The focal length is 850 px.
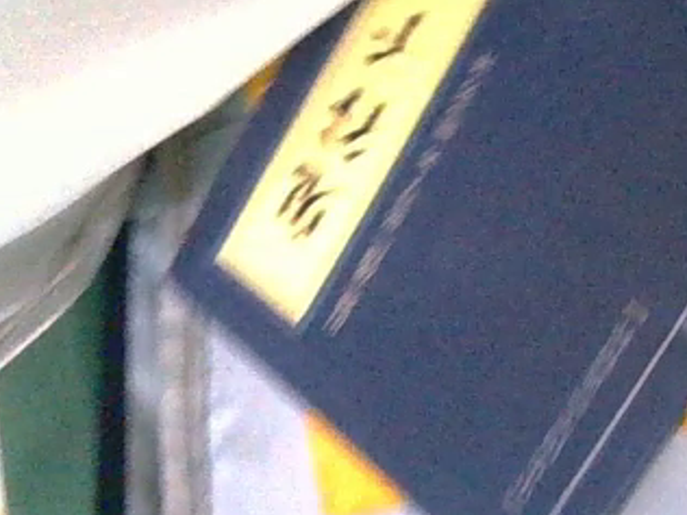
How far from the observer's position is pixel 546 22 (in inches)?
6.87

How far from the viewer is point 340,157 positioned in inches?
8.22

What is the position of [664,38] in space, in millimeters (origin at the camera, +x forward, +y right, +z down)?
(156, 61, -42)

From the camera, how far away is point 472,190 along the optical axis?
0.592ft

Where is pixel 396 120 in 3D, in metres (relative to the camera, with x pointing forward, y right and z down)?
(0.198, 0.013, -0.032)

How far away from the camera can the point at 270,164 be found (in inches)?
8.87

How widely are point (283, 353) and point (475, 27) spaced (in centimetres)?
8.9

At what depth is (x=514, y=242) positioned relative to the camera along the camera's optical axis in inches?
6.74

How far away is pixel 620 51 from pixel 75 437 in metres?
0.250

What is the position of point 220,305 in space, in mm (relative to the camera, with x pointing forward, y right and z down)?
(230, -31, 13)

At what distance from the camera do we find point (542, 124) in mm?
171

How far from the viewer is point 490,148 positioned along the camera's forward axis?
17.9cm

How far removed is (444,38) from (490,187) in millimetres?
39

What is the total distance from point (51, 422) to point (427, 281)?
0.693 ft

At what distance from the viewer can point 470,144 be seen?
0.599 ft

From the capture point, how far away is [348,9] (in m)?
0.215
